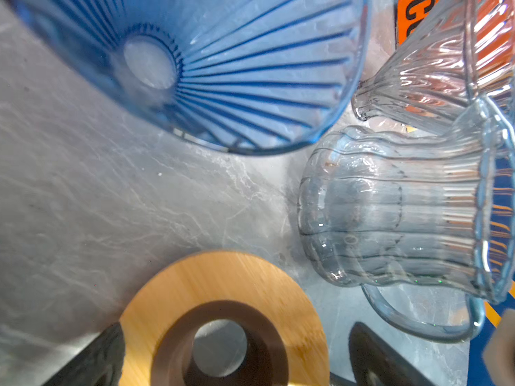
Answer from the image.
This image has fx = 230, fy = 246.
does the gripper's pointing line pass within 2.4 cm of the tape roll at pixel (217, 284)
Yes.

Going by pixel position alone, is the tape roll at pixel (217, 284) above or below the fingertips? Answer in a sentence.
The tape roll at pixel (217, 284) appears above the fingertips in the frame.

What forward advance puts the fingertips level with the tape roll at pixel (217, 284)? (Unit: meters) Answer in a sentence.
The approach depth from the fingertips to the tape roll at pixel (217, 284) is about 0.016 m.

